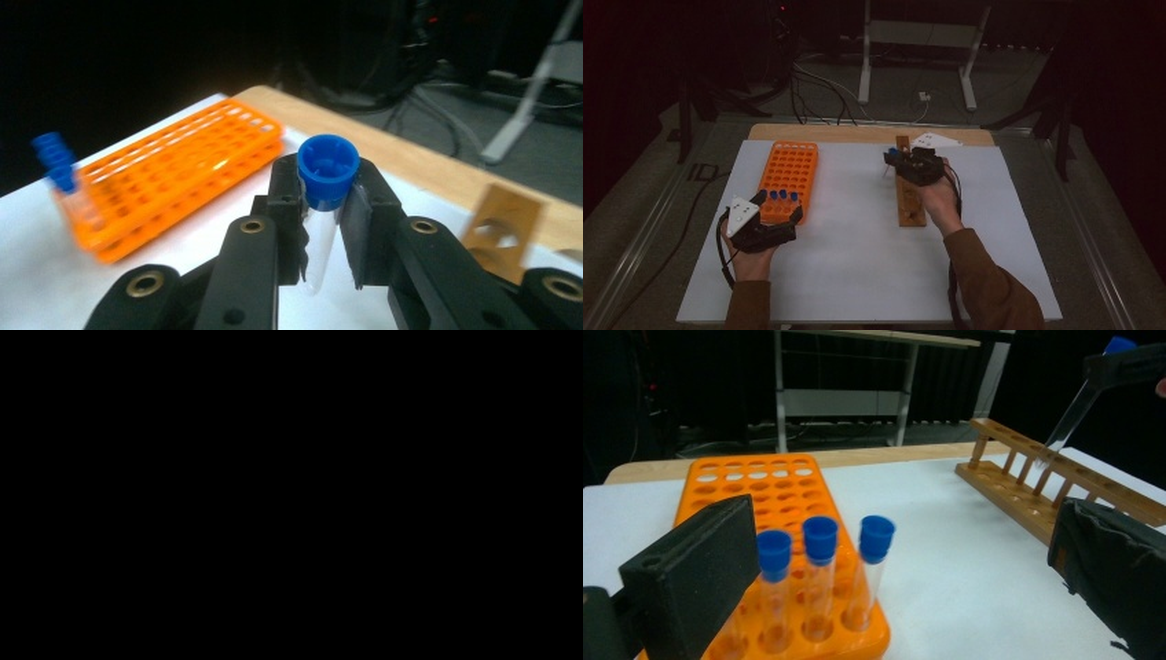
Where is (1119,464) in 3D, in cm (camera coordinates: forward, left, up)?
(101.1, -83.8, 10.8)

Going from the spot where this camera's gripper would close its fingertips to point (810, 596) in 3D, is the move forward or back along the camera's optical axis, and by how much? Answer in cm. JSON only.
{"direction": "forward", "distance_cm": 3.5}

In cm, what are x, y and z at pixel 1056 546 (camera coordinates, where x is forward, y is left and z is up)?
(8.2, -5.0, -1.4)

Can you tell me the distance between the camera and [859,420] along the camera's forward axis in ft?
7.67

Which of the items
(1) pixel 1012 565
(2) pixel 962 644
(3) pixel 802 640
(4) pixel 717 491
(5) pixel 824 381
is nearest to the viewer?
(3) pixel 802 640

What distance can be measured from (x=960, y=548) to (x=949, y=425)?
8.384 ft

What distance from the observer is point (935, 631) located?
0.23 meters

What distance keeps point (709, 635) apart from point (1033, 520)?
0.36 m

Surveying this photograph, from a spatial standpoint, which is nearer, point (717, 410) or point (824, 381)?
point (717, 410)

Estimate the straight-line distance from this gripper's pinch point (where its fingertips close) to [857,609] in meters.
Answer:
0.08

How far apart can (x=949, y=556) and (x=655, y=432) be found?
1466 millimetres

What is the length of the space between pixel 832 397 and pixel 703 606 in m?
1.77

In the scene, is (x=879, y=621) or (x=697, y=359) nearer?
(x=879, y=621)

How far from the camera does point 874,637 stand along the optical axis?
0.17 metres

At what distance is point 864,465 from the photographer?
0.44 metres

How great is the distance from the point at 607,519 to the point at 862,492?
0.26 meters

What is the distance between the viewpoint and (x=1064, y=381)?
117.4cm

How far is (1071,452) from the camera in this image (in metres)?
0.61

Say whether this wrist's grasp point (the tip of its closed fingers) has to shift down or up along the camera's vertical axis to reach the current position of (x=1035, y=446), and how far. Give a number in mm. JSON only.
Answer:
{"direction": "up", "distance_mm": 66}

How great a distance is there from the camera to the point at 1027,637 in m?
0.23

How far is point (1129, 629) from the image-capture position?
2.51 inches

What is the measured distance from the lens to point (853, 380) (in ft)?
6.51

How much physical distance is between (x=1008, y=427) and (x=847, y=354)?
1087 millimetres

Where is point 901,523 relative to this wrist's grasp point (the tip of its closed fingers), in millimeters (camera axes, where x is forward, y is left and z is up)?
(223, -21, -23)

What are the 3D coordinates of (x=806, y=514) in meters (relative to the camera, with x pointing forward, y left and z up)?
(0.250, 0.057, -0.016)

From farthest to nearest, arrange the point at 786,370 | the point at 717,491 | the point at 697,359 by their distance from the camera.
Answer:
the point at 786,370 > the point at 697,359 > the point at 717,491

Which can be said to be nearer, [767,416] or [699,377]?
[699,377]
